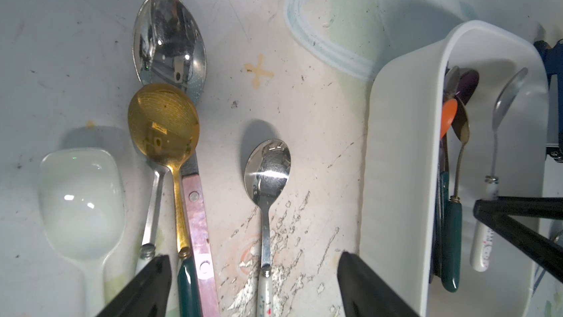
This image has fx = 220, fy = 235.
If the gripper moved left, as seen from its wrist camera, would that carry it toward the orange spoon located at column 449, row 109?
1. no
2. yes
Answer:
1.
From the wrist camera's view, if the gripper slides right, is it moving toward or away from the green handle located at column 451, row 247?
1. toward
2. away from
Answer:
1.
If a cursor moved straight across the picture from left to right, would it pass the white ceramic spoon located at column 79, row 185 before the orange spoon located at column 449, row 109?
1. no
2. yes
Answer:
2.
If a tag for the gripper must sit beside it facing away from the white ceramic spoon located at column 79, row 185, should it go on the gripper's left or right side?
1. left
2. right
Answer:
2.
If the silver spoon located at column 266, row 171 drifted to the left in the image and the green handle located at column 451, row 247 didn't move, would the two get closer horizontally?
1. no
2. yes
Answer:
1.
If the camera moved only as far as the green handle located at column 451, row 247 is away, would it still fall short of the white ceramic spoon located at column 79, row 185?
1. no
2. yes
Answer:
1.
